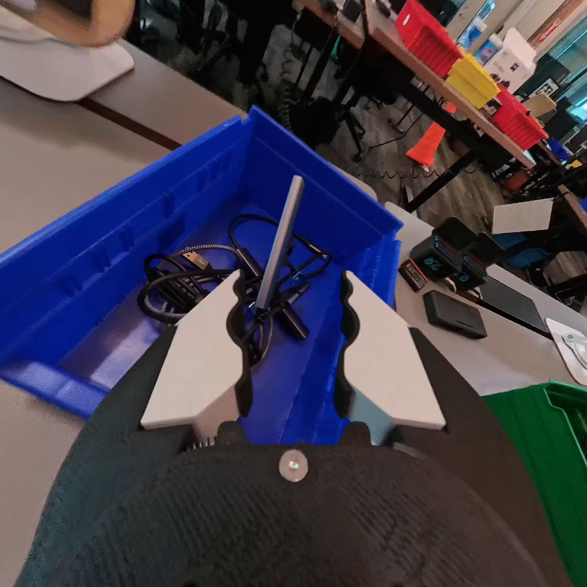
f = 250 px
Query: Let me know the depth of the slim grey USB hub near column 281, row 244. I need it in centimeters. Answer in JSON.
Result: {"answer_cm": 17.6}
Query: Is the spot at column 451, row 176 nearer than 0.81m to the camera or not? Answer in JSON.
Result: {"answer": false}
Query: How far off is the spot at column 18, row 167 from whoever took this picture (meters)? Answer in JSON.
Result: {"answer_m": 0.225}
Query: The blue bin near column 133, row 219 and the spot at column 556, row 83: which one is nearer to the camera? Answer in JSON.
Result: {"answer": "blue bin near column 133, row 219"}
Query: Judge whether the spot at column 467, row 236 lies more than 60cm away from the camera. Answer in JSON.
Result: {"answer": false}
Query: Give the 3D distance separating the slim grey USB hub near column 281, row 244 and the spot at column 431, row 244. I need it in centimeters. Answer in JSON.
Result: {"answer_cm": 36.8}
